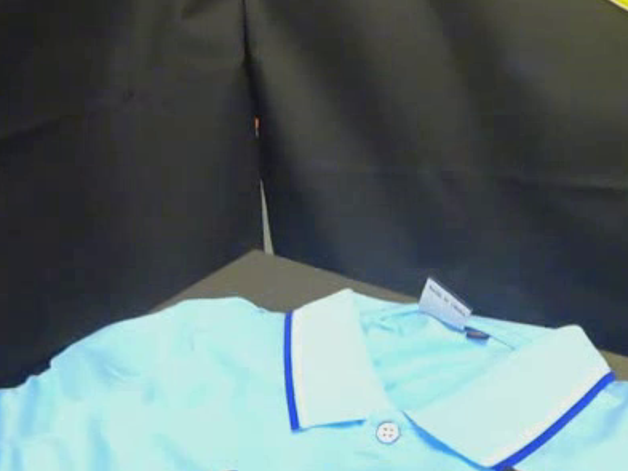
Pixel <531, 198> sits 72.2 centimetres from the camera.
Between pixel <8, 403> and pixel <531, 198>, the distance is 70.6 centimetres.
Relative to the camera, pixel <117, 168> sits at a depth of 67.5 centimetres.
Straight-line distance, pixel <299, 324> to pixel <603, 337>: 68.6 centimetres.
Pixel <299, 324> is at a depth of 26.7 centimetres.
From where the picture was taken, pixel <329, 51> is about 72.3 centimetres away.
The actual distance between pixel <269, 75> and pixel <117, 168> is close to 26.8 centimetres.
